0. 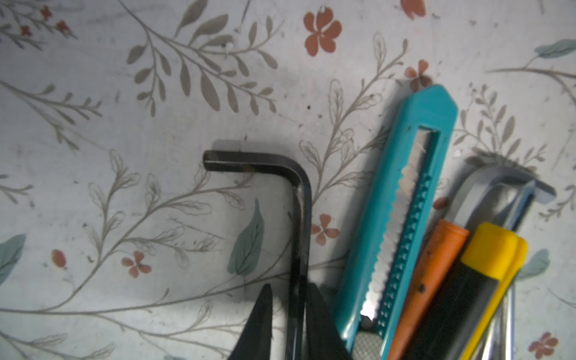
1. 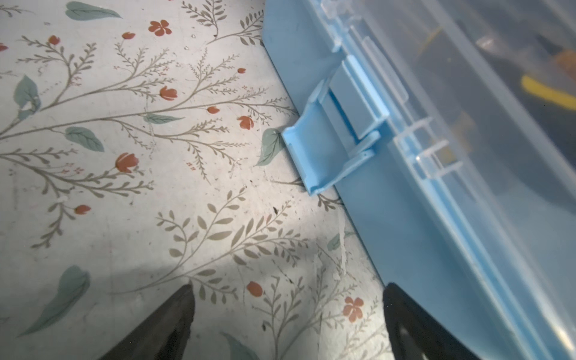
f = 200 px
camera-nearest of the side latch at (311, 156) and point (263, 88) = side latch at (311, 156)
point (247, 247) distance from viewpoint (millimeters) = 122
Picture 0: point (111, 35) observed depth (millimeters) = 78
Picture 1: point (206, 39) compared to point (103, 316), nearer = point (103, 316)
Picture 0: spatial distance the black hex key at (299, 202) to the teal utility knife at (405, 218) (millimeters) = 49
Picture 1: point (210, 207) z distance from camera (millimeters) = 124
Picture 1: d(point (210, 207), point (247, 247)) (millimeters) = 32
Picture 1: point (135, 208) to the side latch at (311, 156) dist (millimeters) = 108
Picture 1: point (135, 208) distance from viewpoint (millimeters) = 114
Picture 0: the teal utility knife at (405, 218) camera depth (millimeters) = 92
